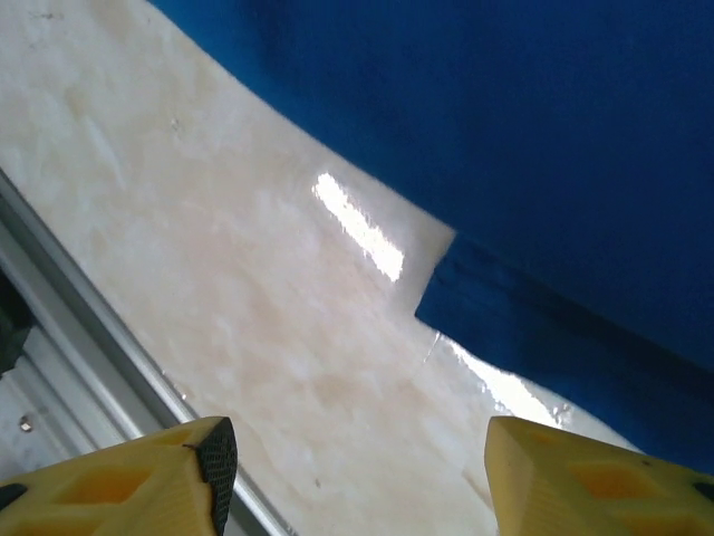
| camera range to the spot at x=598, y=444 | 7.6 centimeters. |
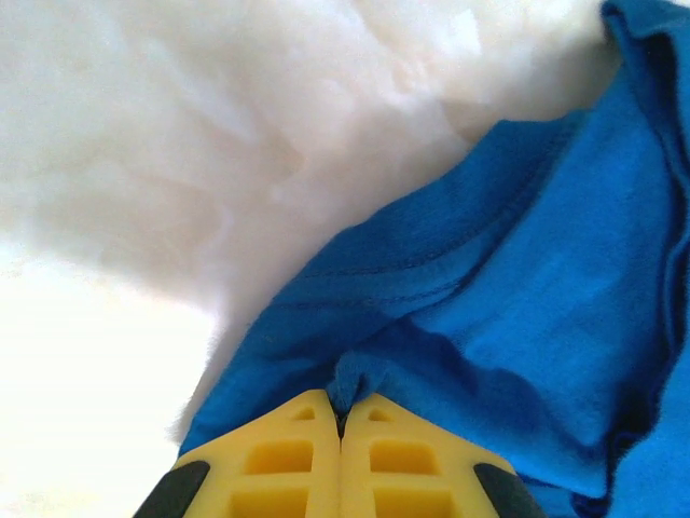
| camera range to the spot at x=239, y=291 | 11.5 centimeters. |
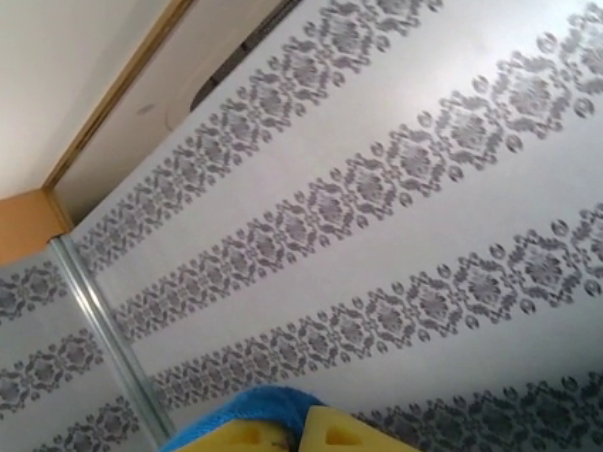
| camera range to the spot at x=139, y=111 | 332.8 centimeters. |
